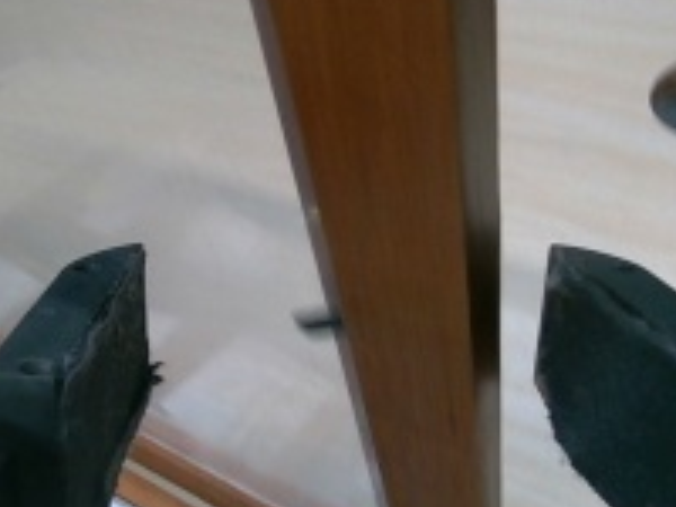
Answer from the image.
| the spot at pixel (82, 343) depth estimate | 2.8 in |
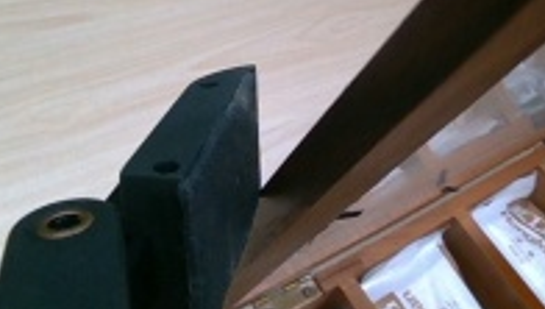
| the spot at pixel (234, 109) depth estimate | 3.3 in |
